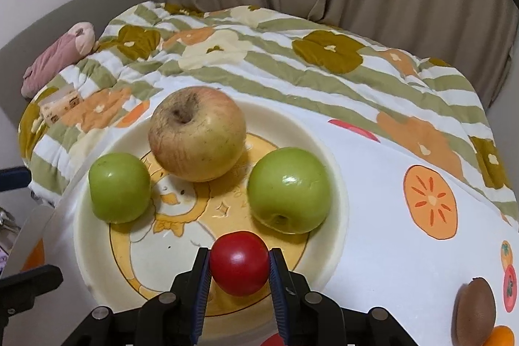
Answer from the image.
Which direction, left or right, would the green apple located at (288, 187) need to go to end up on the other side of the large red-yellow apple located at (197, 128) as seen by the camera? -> left
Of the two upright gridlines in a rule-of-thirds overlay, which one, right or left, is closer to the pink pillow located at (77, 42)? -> left
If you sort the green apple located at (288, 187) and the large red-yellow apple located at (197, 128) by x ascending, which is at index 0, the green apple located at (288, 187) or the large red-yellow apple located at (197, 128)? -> the large red-yellow apple
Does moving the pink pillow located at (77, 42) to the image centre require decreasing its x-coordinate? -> no
